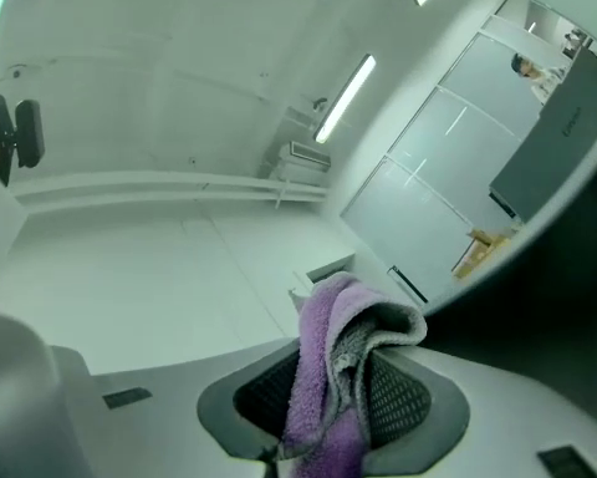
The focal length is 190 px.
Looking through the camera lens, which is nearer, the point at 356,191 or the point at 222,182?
the point at 222,182

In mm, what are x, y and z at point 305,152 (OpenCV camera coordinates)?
(71, -1218, 2536)

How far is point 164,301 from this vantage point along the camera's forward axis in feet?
3.93

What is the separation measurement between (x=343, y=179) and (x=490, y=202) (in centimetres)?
206.9

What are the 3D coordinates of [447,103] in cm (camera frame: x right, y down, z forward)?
(179.2, -175.5, 162.2)

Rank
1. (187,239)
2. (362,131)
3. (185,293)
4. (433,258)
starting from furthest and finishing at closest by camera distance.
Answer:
1. (362,131)
2. (433,258)
3. (187,239)
4. (185,293)

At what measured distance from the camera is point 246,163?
2.66m

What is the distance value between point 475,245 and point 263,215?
2628 mm

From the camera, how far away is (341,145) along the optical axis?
9.055 ft

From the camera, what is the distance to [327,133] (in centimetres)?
209.0

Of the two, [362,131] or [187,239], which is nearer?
[187,239]

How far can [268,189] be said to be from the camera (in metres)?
2.48

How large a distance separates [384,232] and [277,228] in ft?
4.88

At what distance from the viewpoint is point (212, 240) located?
1.82 meters

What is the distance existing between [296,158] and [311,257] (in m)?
1.34

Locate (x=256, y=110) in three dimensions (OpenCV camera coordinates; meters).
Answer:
(-0.573, -1.617, 2.149)

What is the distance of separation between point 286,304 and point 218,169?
77.50 inches

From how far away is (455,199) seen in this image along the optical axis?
5.817 feet

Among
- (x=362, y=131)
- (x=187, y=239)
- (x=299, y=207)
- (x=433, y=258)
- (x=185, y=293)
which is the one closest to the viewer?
(x=185, y=293)

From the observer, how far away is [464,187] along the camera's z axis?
1.68m

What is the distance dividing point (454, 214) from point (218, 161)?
308.3cm

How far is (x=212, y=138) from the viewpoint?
209.5cm

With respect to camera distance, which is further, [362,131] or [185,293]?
[362,131]
